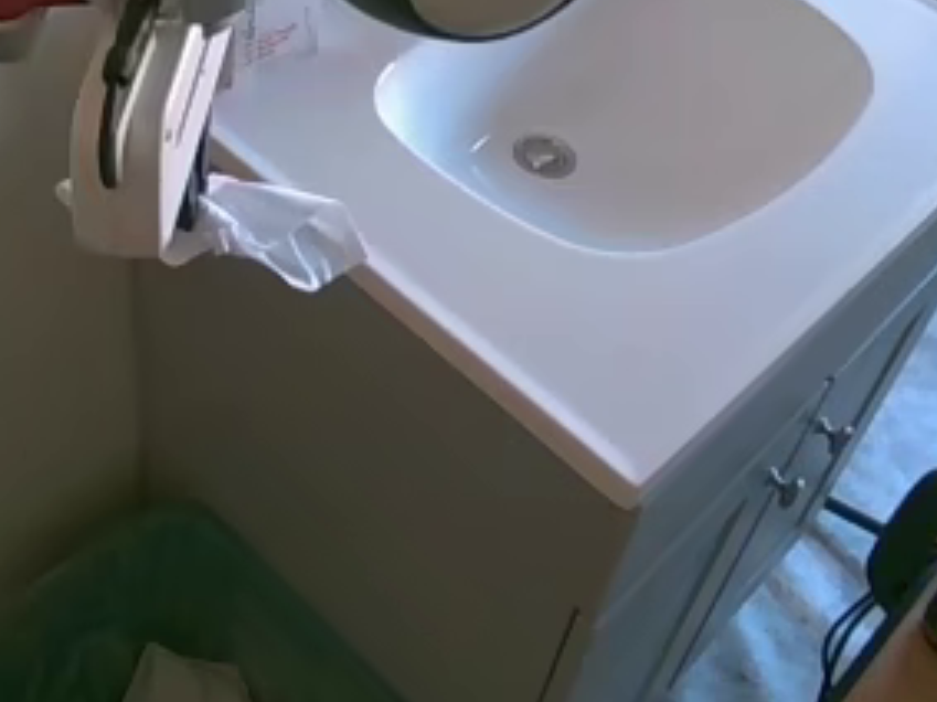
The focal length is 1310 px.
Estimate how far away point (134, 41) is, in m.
0.48
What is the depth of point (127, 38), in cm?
47.8
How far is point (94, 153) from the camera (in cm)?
49.1
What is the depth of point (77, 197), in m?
0.51
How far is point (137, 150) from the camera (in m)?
0.49
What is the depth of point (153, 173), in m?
0.49
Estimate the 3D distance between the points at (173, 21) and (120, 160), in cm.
6.0
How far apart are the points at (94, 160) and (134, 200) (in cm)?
2.3
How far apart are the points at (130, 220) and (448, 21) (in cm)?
17.2
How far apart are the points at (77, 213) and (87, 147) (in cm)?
3.7
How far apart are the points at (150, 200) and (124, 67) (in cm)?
6.0
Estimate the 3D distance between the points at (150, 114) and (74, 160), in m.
0.04
